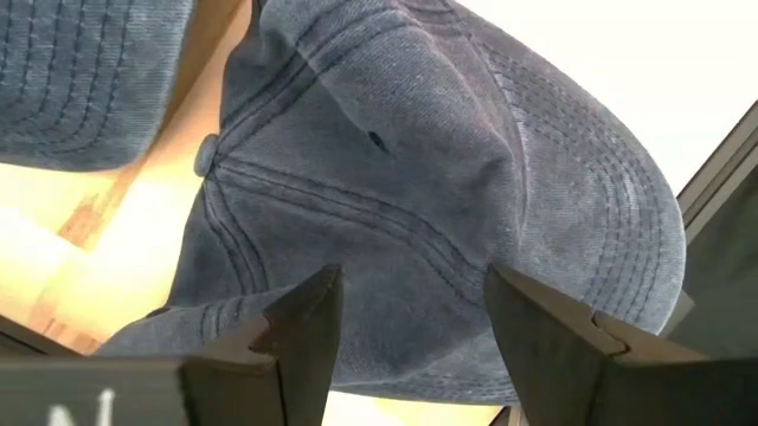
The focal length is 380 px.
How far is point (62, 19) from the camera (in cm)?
10.5
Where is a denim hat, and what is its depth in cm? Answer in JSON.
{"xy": [415, 160], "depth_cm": 13.3}
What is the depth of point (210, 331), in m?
0.13
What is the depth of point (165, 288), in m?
0.17
